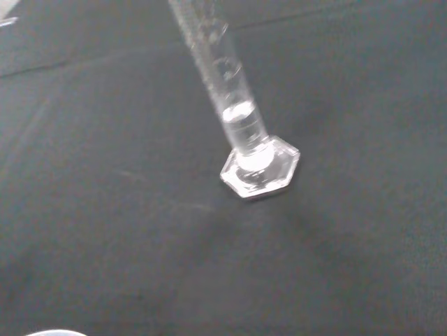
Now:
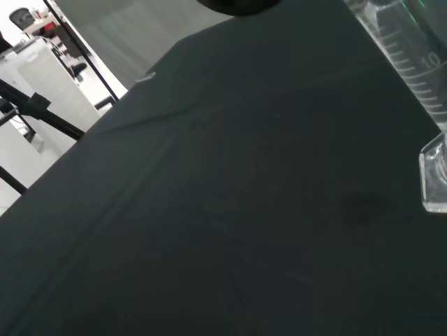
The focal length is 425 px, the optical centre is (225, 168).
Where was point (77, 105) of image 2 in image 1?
out of view
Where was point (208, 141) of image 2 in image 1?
[98, 95]
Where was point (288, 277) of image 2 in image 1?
[190, 208]
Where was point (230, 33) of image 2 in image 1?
out of view
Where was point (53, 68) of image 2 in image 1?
out of view
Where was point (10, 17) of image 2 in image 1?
out of view
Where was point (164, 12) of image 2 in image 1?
out of view
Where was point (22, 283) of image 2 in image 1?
out of view
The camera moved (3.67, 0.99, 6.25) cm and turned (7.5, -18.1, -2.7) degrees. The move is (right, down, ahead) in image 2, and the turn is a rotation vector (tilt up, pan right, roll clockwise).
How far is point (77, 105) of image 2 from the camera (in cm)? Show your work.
In image 1: out of view, so can't triangulate
Depth ≈ 273.5 cm
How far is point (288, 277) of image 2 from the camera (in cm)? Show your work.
In image 1: (190, 208)
Lens distortion: small
With the camera's turn undone = (190, 208) rotated by (-7.5, 18.1, 2.7) degrees = (324, 269)
Disparity in x = 324 − 288 = 36 px
Pixels from centre = 324 − 225 = 99 px
Depth = (focal length × move right − pixels from centre × move ahead) ÷ disparity = (425 × 3.67 − 99 × 6.25) ÷ 36 = (1559.75 − 618.75) ÷ 36 = 941 ÷ 36 = 26.1 cm
